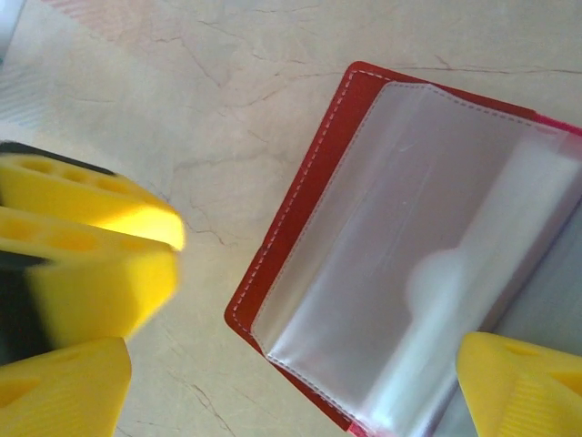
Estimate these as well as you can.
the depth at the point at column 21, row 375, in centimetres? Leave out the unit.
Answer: 7.2
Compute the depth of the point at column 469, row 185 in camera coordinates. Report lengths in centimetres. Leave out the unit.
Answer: 9.4
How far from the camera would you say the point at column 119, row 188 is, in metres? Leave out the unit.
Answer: 0.134
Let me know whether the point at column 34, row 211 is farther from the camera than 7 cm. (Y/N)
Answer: Y
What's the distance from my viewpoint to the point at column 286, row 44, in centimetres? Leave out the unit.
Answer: 16.5
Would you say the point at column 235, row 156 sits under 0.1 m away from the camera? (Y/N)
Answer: N
